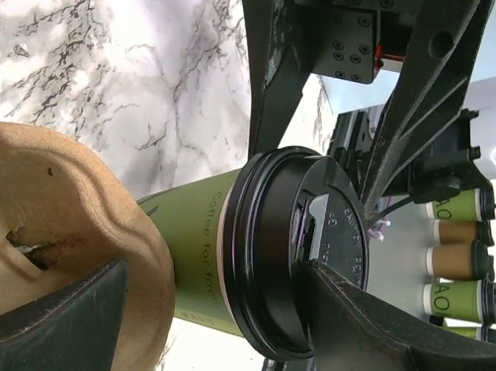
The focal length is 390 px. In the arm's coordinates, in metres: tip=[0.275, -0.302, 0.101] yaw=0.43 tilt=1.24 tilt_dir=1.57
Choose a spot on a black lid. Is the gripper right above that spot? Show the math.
Black lid: pixel (289, 186)
Spot straight below the gripper: (213, 269)
Gap right in the picture: about 0.011 m
Gap up in the picture: about 0.030 m
Picture right, in the arm's axes = (cos(yaw), sin(yaw)) = (cos(0.43), sin(0.43)) = (0.909, 0.417)
Picture up, in the arm's axes = (-sin(yaw), cos(yaw)) = (-0.417, 0.909)
Move = gap right * picture right + gap up * picture up = 0.011 * (0.909, 0.417) + 0.030 * (-0.417, 0.909) = (-0.003, 0.032) m
New position = tip + move = (0.275, -0.302) + (-0.003, 0.032) = (0.272, -0.270) m
Distance to move = sqrt((-0.003)^2 + 0.032^2) = 0.032 m
Lined up (within 0.02 m)? 0.032 >= 0.02, so no
